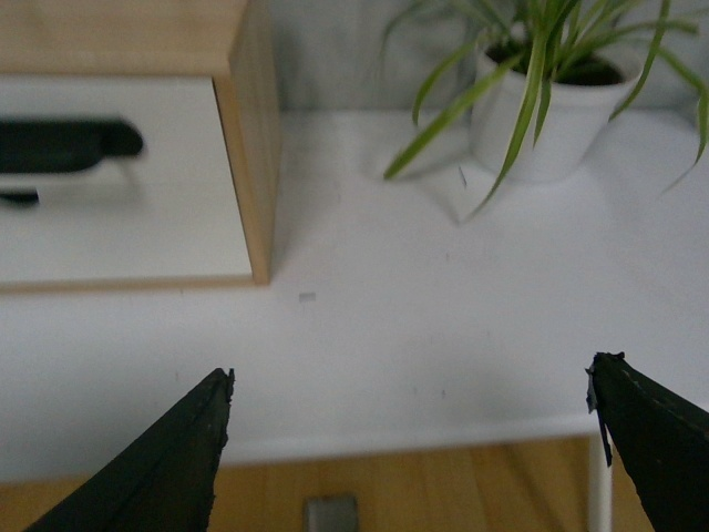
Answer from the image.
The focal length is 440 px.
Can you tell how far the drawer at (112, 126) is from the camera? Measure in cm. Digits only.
27.9

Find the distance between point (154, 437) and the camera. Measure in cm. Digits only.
7.7

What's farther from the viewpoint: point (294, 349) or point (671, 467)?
point (294, 349)

